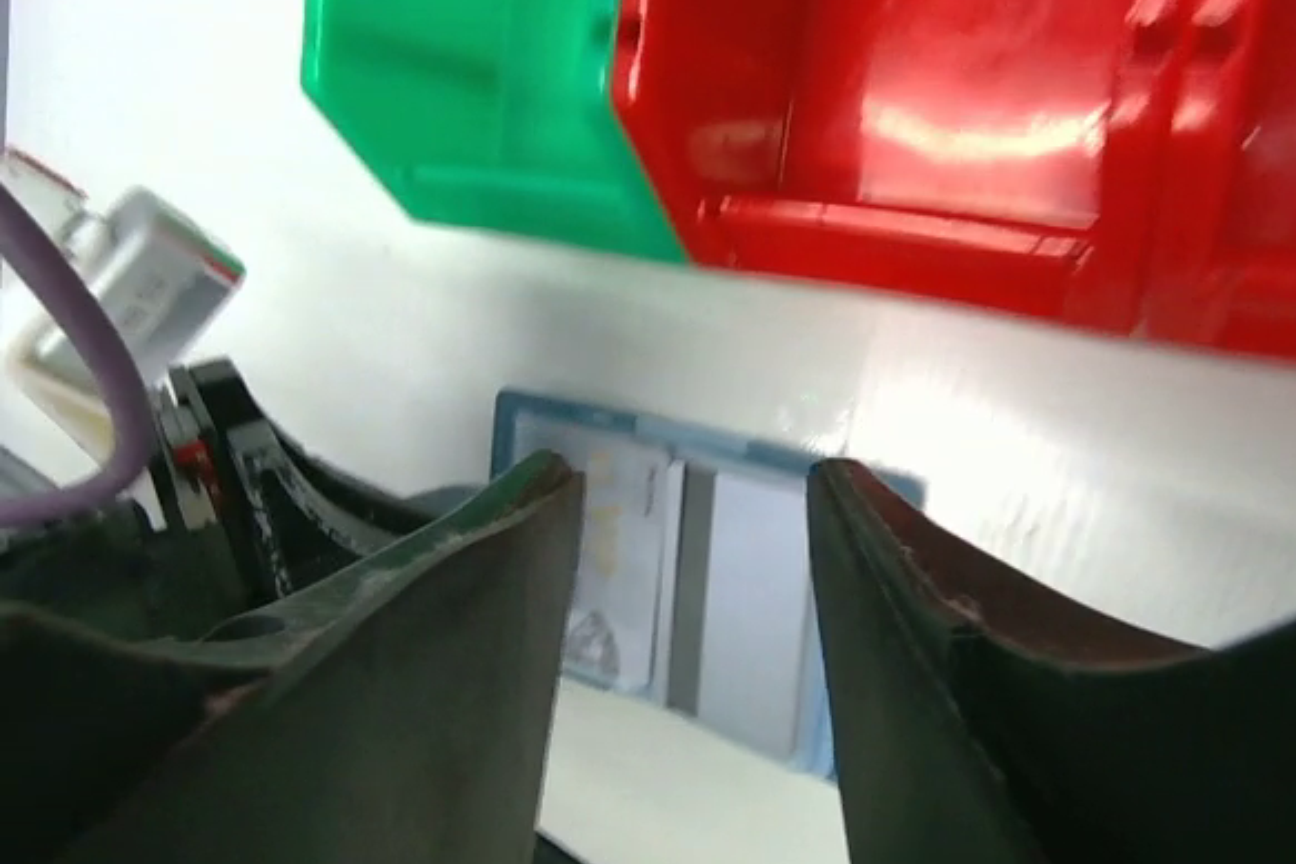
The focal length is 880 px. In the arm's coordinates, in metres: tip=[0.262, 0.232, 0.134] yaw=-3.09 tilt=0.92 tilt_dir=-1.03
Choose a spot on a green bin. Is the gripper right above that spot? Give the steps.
Green bin: at (421, 81)
Spot straight below the gripper: (919, 394)
Gap right in the picture ≈ -0.161 m
Gap up in the picture ≈ 0.099 m
Picture right, in the arm's axes = (cos(yaw), sin(yaw)) = (cos(-3.09), sin(-3.09)) = (-0.999, -0.052)
Picture up, in the arm's axes = (-sin(yaw), cos(yaw)) = (0.052, -0.999)
Move = gap right · picture right + gap up · picture up = -0.161 · (-0.999, -0.052) + 0.099 · (0.052, -0.999) = (0.166, -0.091) m
Target = tip + move = (0.262, 0.232) + (0.166, -0.091) = (0.428, 0.141) m
Distance to move = √(0.166² + (-0.091)²) = 0.189 m
Lined up (within 0.02 m)? 0.189 ≥ 0.02, so no
